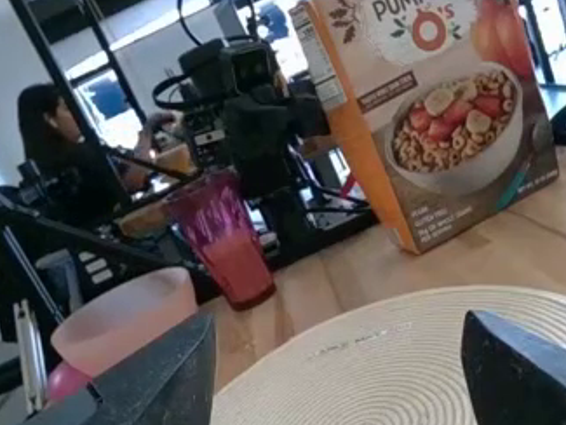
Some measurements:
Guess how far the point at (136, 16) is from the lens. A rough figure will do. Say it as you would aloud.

One hundred seventy-two inches

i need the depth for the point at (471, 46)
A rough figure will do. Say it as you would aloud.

Twenty-three inches

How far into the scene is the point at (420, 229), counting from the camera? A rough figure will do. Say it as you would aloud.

Twenty-four inches

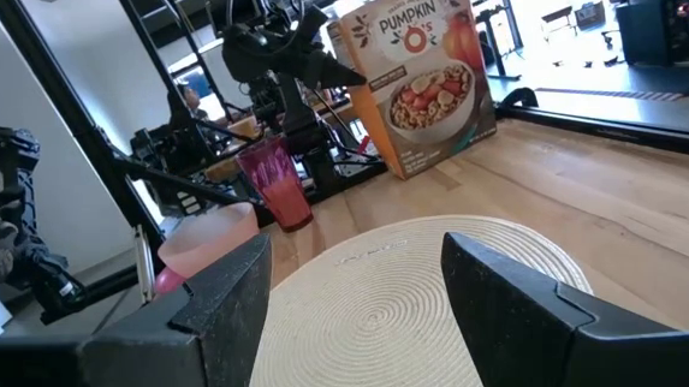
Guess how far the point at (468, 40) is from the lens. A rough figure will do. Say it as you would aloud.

Twenty-five inches

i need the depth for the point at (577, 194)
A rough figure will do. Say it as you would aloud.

Seventeen inches

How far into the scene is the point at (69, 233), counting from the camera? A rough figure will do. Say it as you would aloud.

One hundred forty-two inches

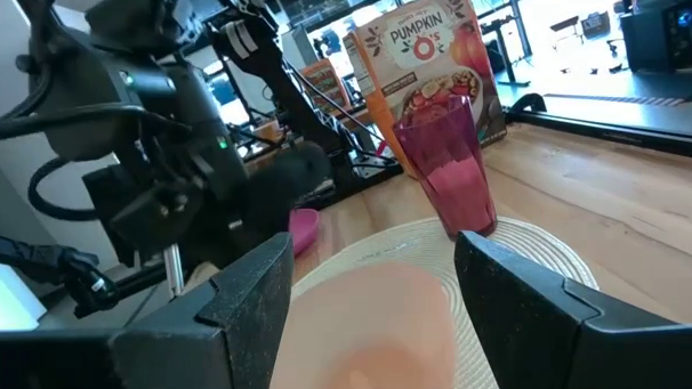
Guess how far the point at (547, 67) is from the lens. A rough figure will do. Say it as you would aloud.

One hundred sixty-five inches

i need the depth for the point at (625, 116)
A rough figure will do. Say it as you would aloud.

Twenty inches

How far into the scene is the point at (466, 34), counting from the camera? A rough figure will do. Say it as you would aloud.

Twenty-four inches

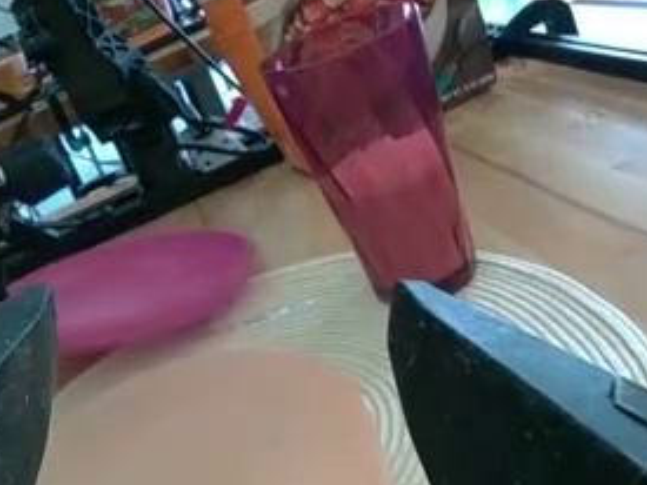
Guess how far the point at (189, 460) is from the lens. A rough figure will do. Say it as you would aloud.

Fourteen inches

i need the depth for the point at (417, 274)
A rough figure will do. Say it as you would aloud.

Seventeen inches

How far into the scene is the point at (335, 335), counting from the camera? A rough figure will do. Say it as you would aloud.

Eighteen inches

